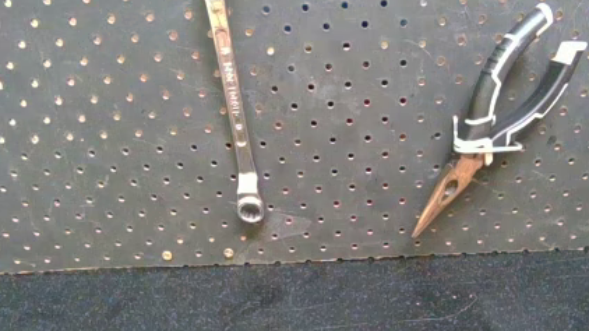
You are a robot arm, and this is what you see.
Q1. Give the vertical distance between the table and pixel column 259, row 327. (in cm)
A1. 0.0

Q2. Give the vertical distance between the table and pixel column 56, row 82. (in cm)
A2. 15.7

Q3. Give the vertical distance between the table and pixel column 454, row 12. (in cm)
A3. 18.8

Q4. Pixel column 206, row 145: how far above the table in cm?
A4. 10.6

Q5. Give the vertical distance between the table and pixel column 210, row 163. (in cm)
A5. 9.2

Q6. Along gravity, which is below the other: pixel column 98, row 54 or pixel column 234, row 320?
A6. pixel column 234, row 320

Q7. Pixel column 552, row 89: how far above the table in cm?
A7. 14.1

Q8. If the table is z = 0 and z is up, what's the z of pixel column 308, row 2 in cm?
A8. 19.9

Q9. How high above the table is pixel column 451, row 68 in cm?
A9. 15.2

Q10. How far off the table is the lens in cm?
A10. 22.7

